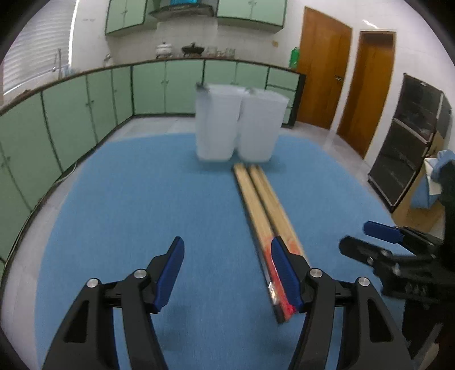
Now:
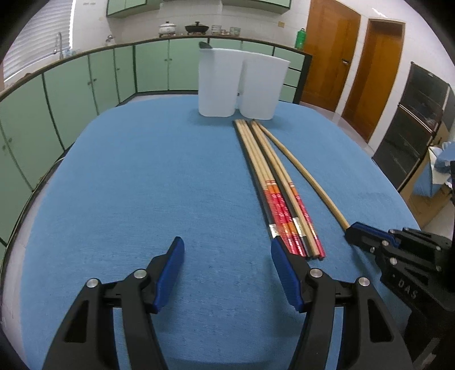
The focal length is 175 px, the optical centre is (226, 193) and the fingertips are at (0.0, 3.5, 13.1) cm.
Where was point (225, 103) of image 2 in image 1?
[223, 147]
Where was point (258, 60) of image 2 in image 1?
[256, 101]
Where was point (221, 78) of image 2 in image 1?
[219, 122]
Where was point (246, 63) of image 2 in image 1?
[244, 103]
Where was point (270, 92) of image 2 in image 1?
[268, 132]
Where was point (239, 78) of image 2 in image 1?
[237, 121]
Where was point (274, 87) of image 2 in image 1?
[272, 127]
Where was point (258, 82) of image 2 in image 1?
[256, 123]
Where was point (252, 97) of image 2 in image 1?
[250, 138]
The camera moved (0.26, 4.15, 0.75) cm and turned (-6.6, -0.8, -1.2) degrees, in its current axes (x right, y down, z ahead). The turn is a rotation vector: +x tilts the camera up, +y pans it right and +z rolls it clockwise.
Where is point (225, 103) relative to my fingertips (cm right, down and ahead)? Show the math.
In image 1: (223, 147)
Lens distortion: too large to triangulate
Depth by eye ≈ 26.6 cm
Right of the camera ≈ -0.3 cm
Down from the camera ≈ -15.1 cm
Offset = (right, down, depth) − fingertips = (-0.3, -15.1, 26.6) − (0.0, 3.5, 13.1) = (-0.3, -18.6, 13.5) cm
Would the fingertips close on that exact spot? no
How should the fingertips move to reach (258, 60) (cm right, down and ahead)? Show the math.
In image 1: (256, 101)
Lens distortion: too large to triangulate
Depth by eye ≈ 20.6 cm
Right of the camera ≈ 4.9 cm
Down from the camera ≈ -20.2 cm
Offset = (right, down, depth) − fingertips = (4.9, -20.2, 20.6) − (0.0, 3.5, 13.1) = (4.9, -23.7, 7.5) cm
Would the fingertips close on that exact spot? no
